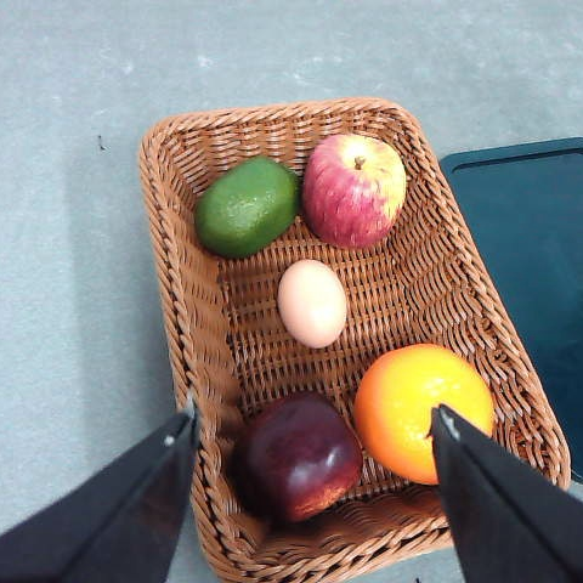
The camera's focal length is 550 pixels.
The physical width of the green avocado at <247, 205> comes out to 53mm.
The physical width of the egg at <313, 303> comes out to 44mm.
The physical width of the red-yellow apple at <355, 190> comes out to 69mm.
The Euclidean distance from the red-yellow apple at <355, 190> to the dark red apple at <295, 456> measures 167mm.
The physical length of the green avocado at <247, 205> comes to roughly 78mm.
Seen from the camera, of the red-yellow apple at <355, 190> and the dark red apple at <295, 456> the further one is the red-yellow apple.
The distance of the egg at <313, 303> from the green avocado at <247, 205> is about 76mm.
